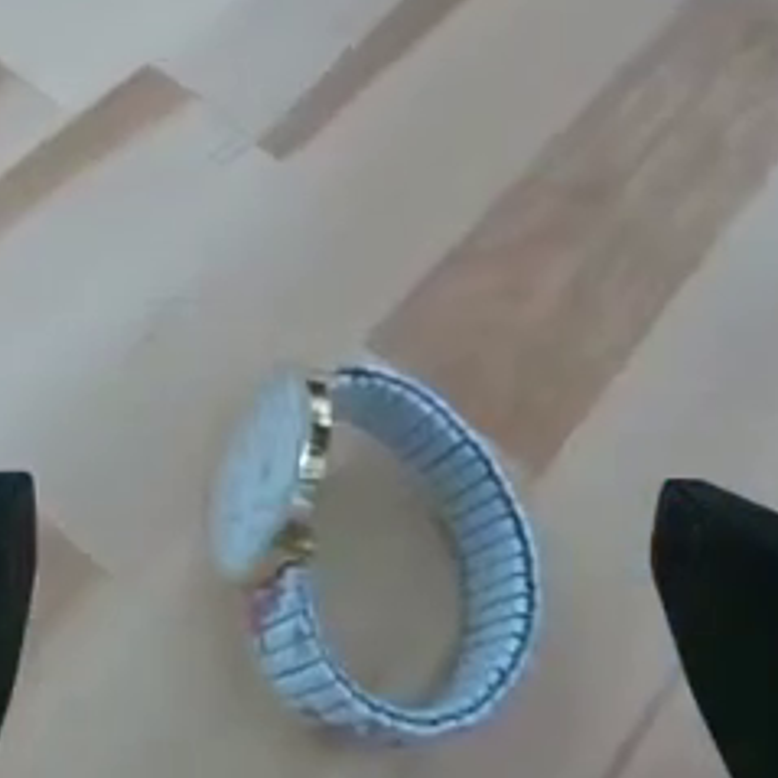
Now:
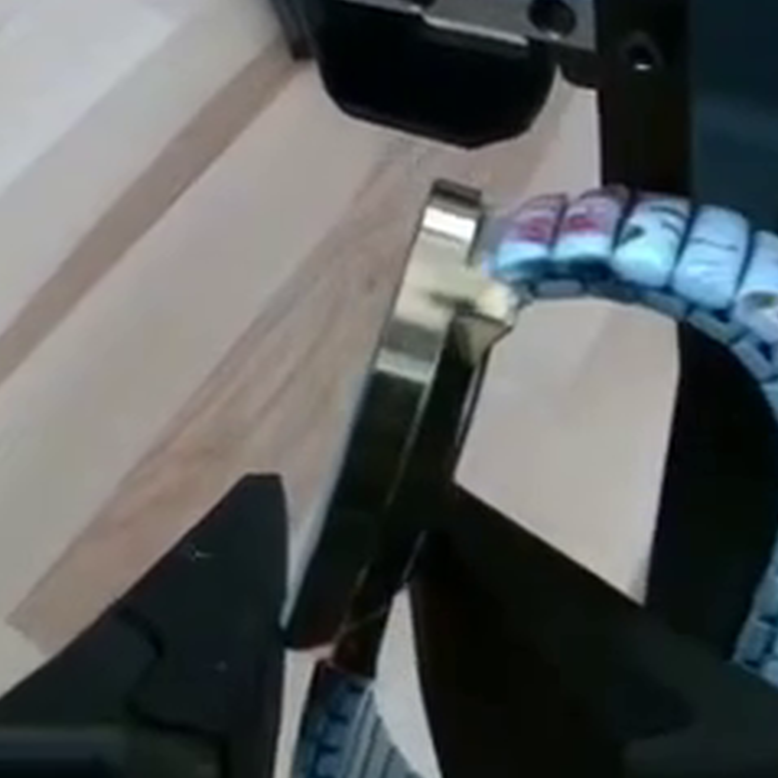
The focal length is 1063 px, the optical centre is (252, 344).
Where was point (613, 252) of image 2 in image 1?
moved
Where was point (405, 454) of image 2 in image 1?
moved
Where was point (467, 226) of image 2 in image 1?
moved
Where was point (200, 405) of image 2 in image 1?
[562, 144]
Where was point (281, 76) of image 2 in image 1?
out of view
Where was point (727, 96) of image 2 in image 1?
out of view
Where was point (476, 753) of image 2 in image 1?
on the gripper
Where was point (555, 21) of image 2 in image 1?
out of view
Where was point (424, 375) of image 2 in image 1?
moved
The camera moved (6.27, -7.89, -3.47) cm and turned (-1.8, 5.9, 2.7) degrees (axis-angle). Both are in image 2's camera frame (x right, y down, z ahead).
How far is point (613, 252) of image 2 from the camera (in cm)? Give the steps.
Match in image 1: it moved, so can't triangulate
Depth by eye ≈ 8.7 cm
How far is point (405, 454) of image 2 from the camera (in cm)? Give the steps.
Match in image 1: it moved, so can't triangulate
Depth by eye ≈ 8.8 cm
